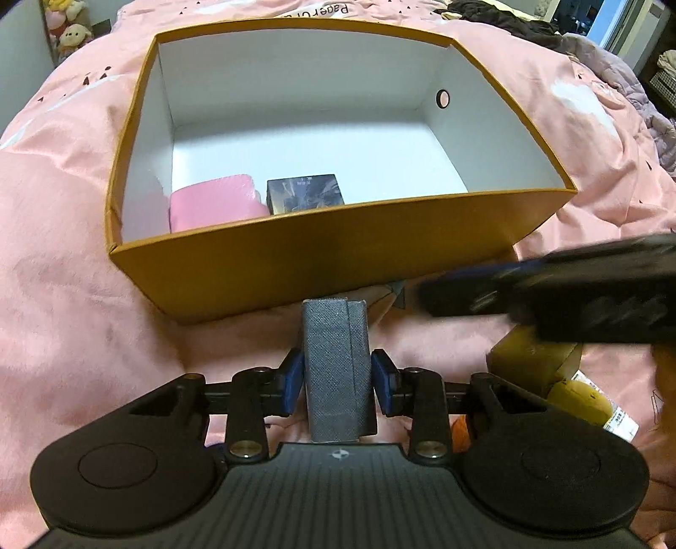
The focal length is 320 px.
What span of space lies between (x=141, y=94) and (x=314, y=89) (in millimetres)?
175

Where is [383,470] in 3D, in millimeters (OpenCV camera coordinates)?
(9, 38, 56)

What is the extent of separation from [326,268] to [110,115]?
21.7cm

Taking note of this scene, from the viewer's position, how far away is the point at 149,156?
0.531 ft

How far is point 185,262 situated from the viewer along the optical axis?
4.84 inches

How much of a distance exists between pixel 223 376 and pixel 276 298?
0.198 feet

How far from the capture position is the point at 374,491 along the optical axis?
0.050 metres

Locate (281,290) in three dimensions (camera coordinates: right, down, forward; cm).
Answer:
(-3.4, 0.4, 18.5)

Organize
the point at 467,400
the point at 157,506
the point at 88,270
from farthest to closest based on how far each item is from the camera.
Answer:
1. the point at 88,270
2. the point at 467,400
3. the point at 157,506

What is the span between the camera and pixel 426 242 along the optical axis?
0.598 feet

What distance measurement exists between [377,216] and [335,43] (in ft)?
0.654

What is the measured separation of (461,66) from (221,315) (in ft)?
1.005

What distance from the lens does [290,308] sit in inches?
8.30

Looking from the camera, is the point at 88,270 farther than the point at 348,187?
No

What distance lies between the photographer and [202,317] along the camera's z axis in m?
0.186

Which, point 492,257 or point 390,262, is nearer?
point 390,262

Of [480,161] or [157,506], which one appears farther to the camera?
[480,161]

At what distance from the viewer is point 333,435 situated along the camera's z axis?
12.5 centimetres

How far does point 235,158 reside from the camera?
0.250 meters

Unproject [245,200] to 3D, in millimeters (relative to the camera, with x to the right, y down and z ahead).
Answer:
(-67, -60, 214)

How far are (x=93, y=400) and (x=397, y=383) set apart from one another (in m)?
0.137

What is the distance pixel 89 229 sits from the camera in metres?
0.135

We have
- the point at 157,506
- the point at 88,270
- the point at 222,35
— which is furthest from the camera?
the point at 222,35
